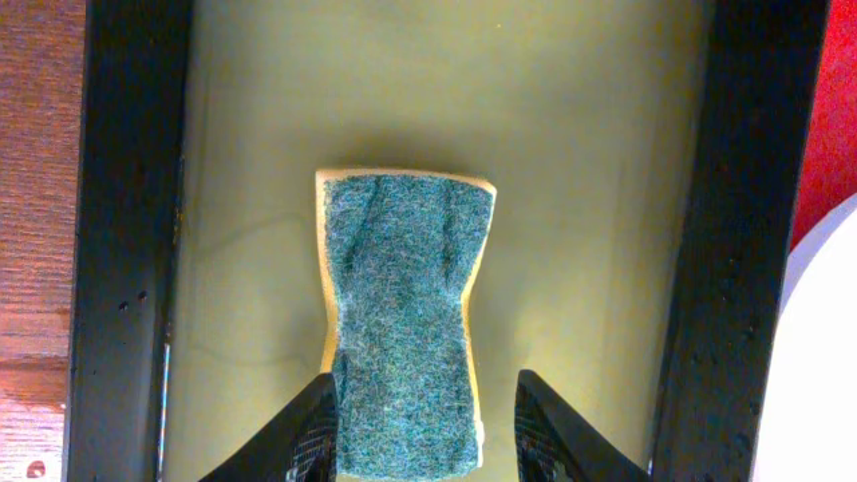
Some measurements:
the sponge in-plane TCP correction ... 0.01 m to the left and 0.02 m up
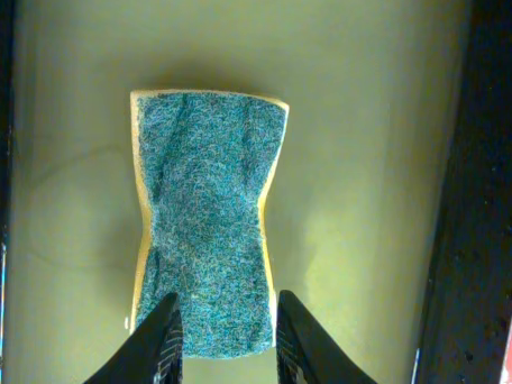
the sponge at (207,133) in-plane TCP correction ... 0.01 m to the left and 0.03 m up
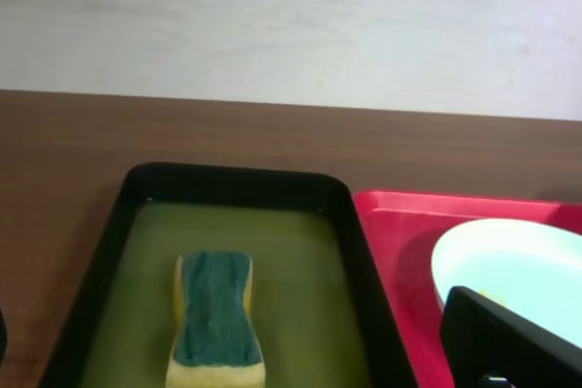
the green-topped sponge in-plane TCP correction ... 0.00 m to the left and 0.13 m down
